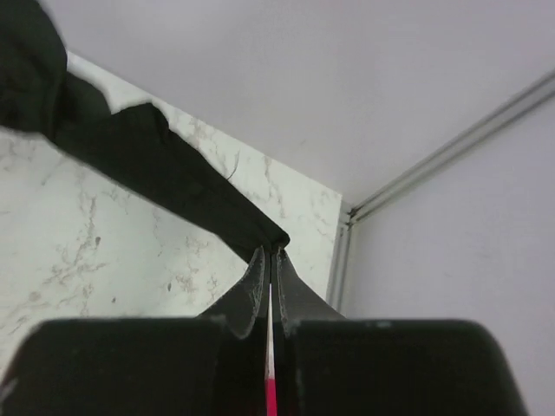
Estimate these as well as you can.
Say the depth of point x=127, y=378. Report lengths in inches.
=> 1.2in
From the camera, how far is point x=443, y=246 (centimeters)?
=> 52.9cm
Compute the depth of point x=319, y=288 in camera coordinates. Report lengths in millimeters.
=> 615mm
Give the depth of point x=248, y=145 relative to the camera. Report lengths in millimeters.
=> 668mm
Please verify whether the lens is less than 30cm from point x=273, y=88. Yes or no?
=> No
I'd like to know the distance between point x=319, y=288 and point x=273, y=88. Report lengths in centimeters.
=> 36.7cm
